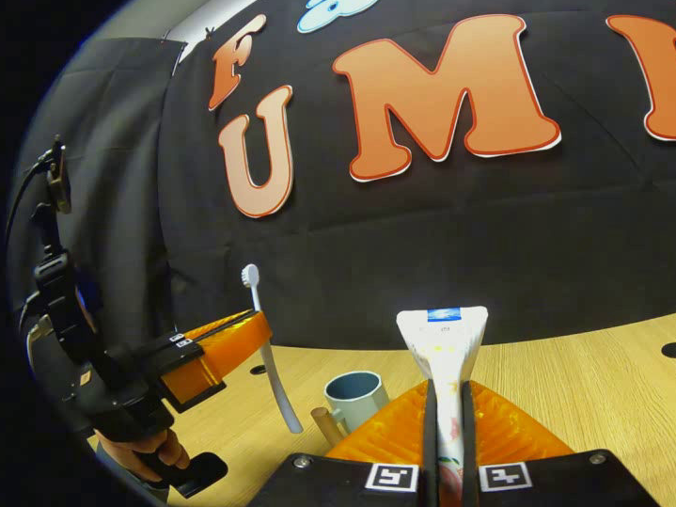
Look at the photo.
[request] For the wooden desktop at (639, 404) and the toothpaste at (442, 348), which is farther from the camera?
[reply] The wooden desktop.
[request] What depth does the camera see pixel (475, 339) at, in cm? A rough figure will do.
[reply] About 13 cm.
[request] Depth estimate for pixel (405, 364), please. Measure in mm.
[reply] About 511 mm.
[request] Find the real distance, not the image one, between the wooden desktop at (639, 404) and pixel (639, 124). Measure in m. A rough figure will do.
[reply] About 0.45 m.
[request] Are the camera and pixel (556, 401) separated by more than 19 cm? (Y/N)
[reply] Y.
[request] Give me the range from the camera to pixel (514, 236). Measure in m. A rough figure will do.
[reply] About 0.40 m.
